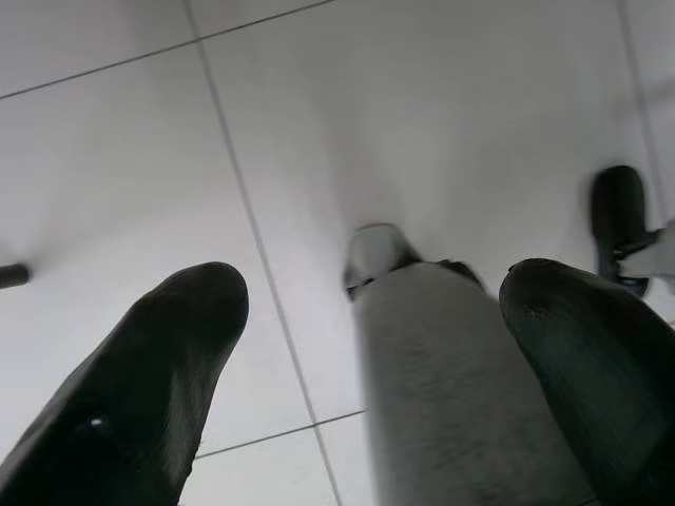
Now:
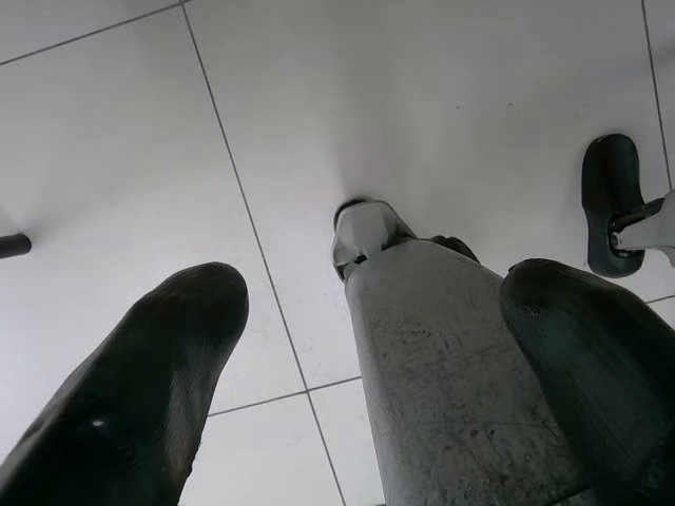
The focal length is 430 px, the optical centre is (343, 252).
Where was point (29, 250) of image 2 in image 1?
[28, 280]
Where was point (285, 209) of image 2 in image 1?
[295, 239]
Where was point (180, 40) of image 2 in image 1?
[195, 75]
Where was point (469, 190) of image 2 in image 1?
[476, 221]
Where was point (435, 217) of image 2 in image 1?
[443, 248]
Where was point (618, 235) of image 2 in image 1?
[622, 263]
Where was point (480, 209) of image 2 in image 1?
[487, 239]
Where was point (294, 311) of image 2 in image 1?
[303, 342]
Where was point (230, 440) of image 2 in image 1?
[234, 478]
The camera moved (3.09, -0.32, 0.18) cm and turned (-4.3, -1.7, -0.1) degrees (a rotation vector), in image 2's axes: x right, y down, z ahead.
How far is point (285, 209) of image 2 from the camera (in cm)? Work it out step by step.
In image 1: (295, 239)
Lens distortion: small
Corrected for the turn = (295, 239) rotated by (4.3, 1.7, 0.1) degrees = (308, 207)
Parallax in x = 308 − 285 = 23 px
Pixels from centre = 308 − 343 = -35 px
Depth = (focal length × move right − pixels from centre × move ahead) / parallax = (430 × 3.09 − (-35) × 0.18) / 23 = (1328.7 − (-6.3)) / 23 = 1335 / 23 = 58.0 cm
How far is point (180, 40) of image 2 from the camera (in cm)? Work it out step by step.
In image 1: (195, 75)
Lens distortion: small
Corrected for the turn = (195, 75) rotated by (4.3, 1.7, 0.1) degrees = (205, 38)
Parallax in x = 205 − 180 = 25 px
Pixels from centre = 205 − 343 = -138 px
Depth = (focal length × move right − pixels from centre × move ahead) / parallax = (430 × 3.09 − (-138) × 0.18) / 25 = (1328.7 − (-24.84)) / 25 = 1353.54 / 25 = 54.1 cm
